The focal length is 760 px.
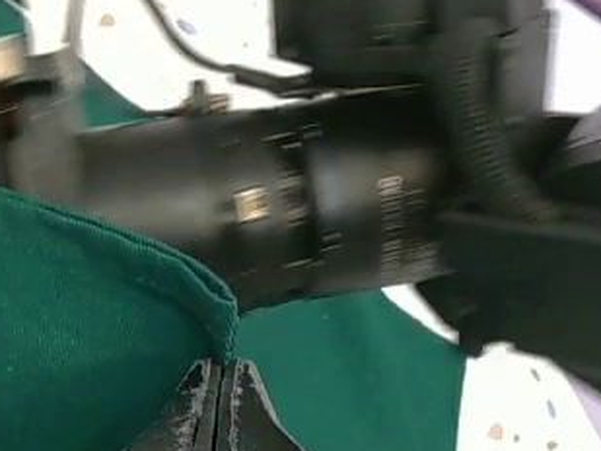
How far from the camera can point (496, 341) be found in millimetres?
178

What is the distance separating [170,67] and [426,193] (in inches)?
10.53

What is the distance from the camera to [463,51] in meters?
0.175

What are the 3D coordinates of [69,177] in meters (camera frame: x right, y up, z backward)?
(-0.054, 0.011, -0.176)

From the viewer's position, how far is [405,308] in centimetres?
47.8

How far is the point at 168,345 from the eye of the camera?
0.472 feet

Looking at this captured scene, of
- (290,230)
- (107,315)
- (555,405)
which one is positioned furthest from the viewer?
(555,405)

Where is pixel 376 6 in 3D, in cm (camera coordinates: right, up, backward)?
(1.8, 5.2, -18.2)

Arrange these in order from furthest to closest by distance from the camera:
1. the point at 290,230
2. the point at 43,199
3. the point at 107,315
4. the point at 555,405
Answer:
the point at 555,405 > the point at 290,230 > the point at 43,199 > the point at 107,315

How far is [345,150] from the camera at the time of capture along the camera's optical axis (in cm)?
19.4

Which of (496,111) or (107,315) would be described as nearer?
(107,315)

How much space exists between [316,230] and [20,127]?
76 millimetres

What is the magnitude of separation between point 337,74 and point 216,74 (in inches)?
10.77

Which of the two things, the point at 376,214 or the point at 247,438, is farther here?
the point at 376,214

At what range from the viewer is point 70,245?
0.143 meters

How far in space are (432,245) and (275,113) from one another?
0.178ft

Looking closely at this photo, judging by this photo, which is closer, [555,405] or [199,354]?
[199,354]

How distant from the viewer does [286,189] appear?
19.2 cm

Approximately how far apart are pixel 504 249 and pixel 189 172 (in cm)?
7.7

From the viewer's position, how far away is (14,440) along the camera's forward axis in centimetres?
14.0

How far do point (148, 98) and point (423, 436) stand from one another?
0.241 metres

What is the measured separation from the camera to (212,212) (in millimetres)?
187

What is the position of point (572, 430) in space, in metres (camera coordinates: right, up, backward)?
(0.198, -0.150, -0.556)
